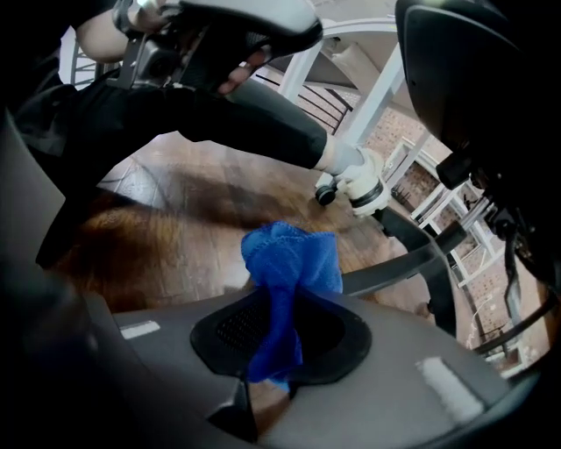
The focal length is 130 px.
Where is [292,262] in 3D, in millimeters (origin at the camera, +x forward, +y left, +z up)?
(107, -8, -35)

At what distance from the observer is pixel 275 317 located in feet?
0.32

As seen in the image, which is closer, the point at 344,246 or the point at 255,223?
the point at 255,223

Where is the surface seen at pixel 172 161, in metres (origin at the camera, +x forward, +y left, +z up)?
(0.289, 0.308, 0.164)

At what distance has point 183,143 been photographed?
0.38 m

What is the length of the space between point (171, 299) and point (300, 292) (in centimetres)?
15.5

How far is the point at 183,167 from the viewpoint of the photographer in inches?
11.42

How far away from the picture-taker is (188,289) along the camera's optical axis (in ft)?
0.45

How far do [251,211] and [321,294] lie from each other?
228mm

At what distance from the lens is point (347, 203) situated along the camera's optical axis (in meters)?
0.56

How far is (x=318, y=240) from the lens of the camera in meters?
0.11

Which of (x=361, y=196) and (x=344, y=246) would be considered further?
(x=344, y=246)

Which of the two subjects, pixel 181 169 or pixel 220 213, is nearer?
pixel 220 213

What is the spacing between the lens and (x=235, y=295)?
0.08 metres

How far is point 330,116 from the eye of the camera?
199.9 centimetres

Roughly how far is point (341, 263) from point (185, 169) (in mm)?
452

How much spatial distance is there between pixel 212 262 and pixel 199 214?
100mm
